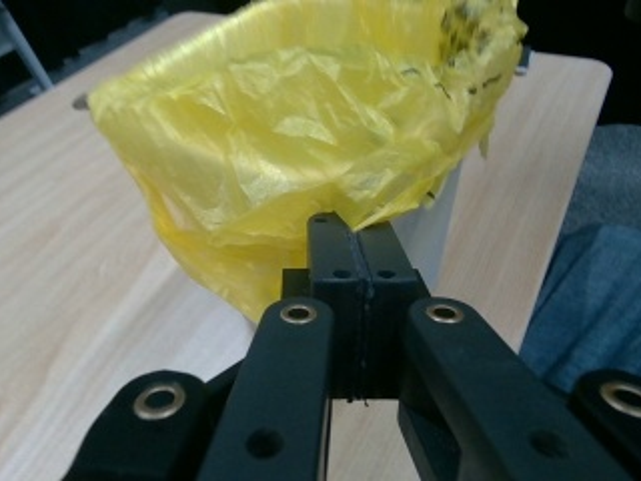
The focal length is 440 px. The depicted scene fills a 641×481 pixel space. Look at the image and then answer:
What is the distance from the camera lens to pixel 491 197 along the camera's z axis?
0.33 metres

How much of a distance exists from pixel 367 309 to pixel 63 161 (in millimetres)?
448

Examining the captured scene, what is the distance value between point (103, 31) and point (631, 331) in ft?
9.00

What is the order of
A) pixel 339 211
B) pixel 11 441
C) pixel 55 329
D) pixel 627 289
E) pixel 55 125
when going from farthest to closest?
pixel 55 125, pixel 627 289, pixel 55 329, pixel 11 441, pixel 339 211

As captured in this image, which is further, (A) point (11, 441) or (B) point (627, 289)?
(B) point (627, 289)

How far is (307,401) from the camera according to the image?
5.6 centimetres

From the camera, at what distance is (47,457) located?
0.762ft

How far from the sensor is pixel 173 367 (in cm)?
26.1

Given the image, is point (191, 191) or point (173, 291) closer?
point (191, 191)

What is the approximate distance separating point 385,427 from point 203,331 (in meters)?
0.13

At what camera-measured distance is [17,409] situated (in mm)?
253

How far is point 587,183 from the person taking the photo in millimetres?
1173

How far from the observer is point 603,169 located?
1202 mm

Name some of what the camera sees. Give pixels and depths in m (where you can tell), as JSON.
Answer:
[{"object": "blue-clad leg", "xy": [615, 299], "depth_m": 0.322}, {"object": "yellow film", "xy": [307, 109]}]

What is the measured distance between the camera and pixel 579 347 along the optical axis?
12.08 inches

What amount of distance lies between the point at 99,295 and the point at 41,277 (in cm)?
5.8

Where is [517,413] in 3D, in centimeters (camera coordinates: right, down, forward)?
(2.4, 2.1, 5.3)

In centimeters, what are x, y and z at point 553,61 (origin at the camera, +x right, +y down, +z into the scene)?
(24.2, -18.6, 45.4)
